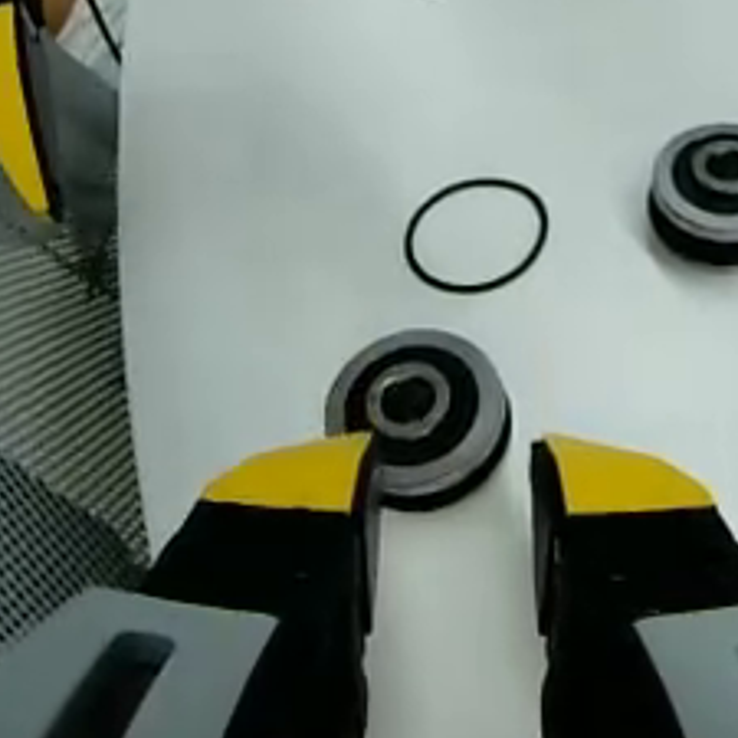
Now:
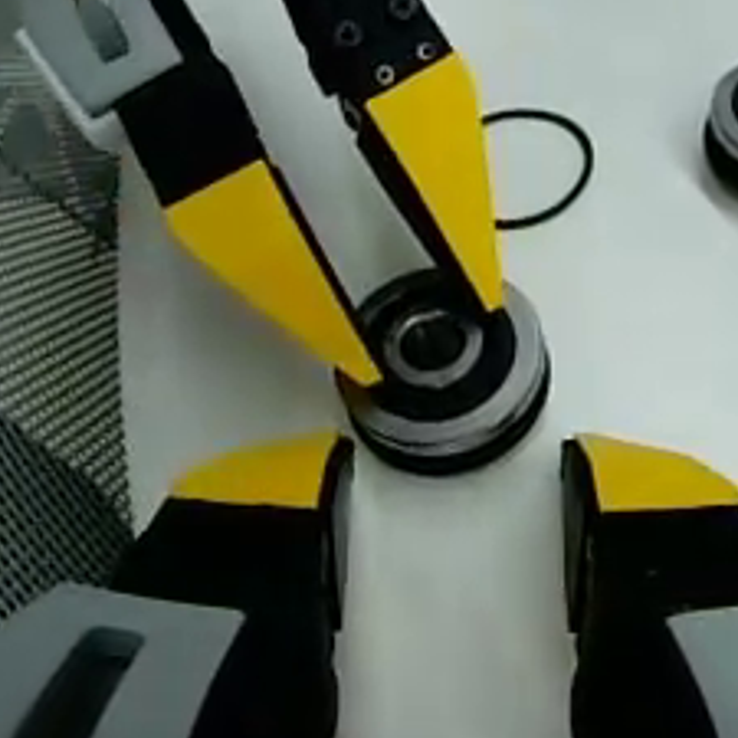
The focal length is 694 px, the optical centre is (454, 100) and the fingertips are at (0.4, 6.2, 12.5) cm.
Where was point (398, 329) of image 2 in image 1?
[378, 387]
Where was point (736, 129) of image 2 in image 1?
[676, 199]
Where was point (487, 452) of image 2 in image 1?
[456, 492]
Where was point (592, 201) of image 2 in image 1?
[547, 263]
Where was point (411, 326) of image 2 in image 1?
[389, 385]
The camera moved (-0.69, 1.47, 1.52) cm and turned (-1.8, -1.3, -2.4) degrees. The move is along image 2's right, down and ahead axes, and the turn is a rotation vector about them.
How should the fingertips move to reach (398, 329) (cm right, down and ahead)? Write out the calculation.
Same point in image 1: (378, 387)
Lens distortion: too large to triangulate
Depth by eye ≈ 13.3 cm
Right of the camera ≈ -1.1 cm
Down from the camera ≈ 4.6 cm
From the fingertips = (right, down, depth) - fingertips = (-1.1, 4.6, 13.3) - (0.4, 6.2, 12.5) = (-1.5, -1.6, 0.8) cm
If I closed now, would that point be between the fingertips? maybe
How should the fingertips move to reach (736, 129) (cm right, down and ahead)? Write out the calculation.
Same point in image 1: (676, 199)
Lens distortion: significant, but it mostly cancels in the depth
Corrected for the turn = (676, 199) rotated by (1.8, 1.3, 2.4) degrees = (689, 187)
Parallax in y = 187 - 129 = 58 px
Pixels from centre = 187 - 100 = 87 px
Depth = (focal length · move down - pixels from centre · move ahead) / parallax = (694 · 1.47 - 87 · 1.52) / 58 = (1020.18 - 132.24) / 58 = 887.94 / 58 = 15.3 cm
Right of the camera ≈ 6.6 cm
Down from the camera ≈ 0.7 cm
From the fingertips = (right, down, depth) - fingertips = (6.6, 0.7, 15.3) - (0.4, 6.2, 12.5) = (6.2, -5.5, 2.8) cm
If I closed now, would that point be between the fingertips? no
